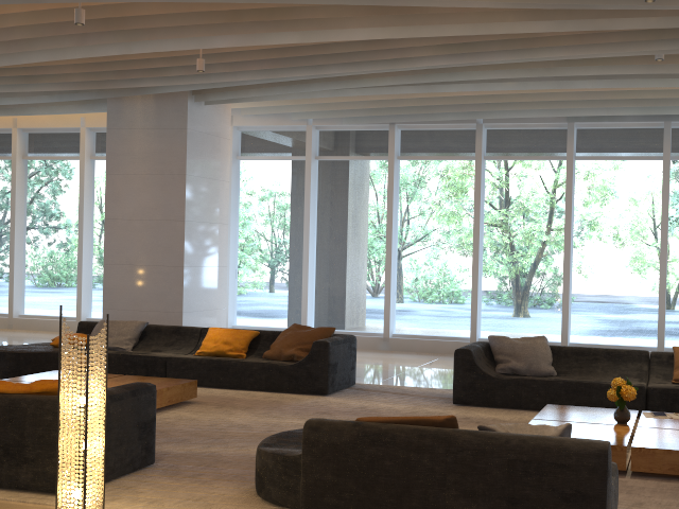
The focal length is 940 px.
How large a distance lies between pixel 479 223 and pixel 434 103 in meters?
1.93

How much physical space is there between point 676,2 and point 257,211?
944 cm

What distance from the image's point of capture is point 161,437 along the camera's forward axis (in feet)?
24.9

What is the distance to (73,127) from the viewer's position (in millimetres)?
16624

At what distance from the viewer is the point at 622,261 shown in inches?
532

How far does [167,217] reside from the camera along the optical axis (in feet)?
43.0

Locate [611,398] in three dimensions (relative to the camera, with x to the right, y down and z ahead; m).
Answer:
(2.12, 1.12, 7.17)

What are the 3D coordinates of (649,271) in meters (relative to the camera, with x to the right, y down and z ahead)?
(4.52, 0.25, 13.36)

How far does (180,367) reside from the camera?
10.4m

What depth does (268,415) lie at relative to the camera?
864 centimetres

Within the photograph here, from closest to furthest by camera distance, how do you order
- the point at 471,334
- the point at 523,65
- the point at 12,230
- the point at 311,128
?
the point at 523,65 → the point at 471,334 → the point at 311,128 → the point at 12,230

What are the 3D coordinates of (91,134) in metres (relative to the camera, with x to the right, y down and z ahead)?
(-4.22, -2.06, 16.66)

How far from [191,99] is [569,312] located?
6.16 meters

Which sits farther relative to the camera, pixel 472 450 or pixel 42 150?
pixel 42 150

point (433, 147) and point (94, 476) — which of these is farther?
point (433, 147)

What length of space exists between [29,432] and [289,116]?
32.6 ft

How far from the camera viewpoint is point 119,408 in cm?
617

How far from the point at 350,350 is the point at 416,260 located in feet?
14.8

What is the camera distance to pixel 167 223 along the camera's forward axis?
1312 cm

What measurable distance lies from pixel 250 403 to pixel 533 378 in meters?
2.77

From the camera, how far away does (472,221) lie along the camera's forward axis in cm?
1431

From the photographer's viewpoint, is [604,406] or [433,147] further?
[433,147]

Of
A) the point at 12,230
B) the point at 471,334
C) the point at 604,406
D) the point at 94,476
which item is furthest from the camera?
the point at 12,230
